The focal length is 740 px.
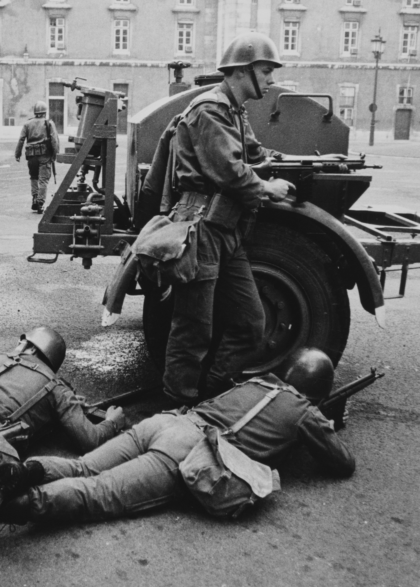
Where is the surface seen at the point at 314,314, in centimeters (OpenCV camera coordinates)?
(63, 13, 445)

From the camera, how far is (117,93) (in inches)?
201

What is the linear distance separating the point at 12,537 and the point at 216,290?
5.55ft

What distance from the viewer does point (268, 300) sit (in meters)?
4.41

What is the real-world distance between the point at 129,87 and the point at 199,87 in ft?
132

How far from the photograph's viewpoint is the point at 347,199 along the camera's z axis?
15.2 feet

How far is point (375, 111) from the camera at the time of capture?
4272cm

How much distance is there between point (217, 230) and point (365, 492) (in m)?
1.51

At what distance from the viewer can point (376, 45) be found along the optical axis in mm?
40125

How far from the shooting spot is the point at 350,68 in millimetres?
43656

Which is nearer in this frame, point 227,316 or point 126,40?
point 227,316

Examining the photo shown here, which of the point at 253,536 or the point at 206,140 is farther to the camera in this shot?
the point at 206,140

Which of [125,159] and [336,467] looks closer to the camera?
[336,467]

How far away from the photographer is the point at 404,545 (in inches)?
122

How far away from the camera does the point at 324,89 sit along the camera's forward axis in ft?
143

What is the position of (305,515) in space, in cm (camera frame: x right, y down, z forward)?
(43, 100, 332)

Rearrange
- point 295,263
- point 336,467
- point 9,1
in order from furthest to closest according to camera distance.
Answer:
point 9,1, point 295,263, point 336,467

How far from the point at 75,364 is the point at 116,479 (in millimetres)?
2086

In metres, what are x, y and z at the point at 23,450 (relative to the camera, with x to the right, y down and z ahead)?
(-0.90, 0.76, 3.57)

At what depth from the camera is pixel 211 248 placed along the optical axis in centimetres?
387

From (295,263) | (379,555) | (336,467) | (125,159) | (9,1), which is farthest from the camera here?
(9,1)

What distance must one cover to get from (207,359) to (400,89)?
4327 centimetres

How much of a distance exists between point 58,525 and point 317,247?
2.20 m
